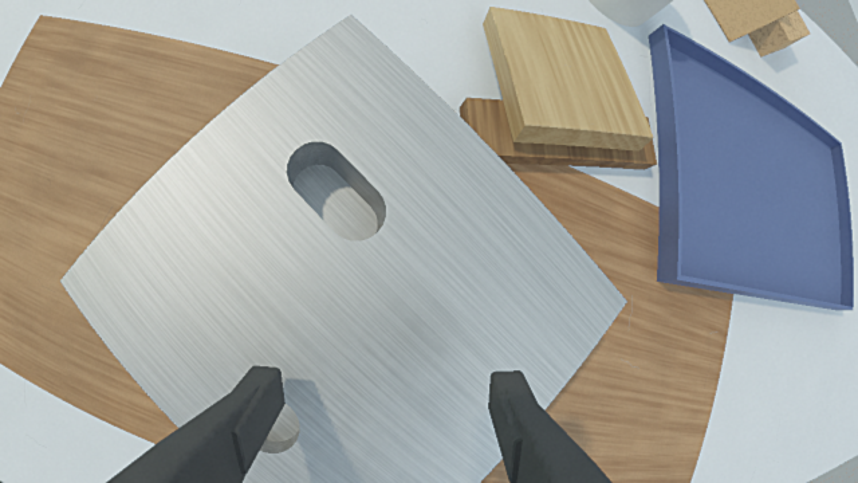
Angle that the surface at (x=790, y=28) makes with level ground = 2 degrees
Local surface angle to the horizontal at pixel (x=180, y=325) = 0 degrees
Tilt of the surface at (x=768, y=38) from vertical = 0 degrees
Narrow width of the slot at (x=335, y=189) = 0.021m
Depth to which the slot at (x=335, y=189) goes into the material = 0.028m
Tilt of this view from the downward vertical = 15 degrees
